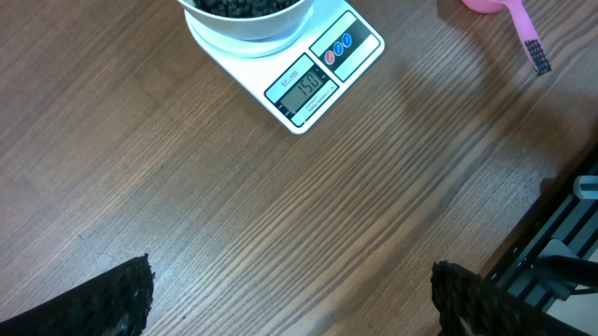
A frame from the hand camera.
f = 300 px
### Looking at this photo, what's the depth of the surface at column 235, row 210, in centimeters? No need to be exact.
34cm

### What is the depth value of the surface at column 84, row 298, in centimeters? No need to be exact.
7cm

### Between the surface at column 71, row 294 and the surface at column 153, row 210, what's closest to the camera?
the surface at column 71, row 294

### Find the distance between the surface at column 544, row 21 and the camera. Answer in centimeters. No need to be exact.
37cm

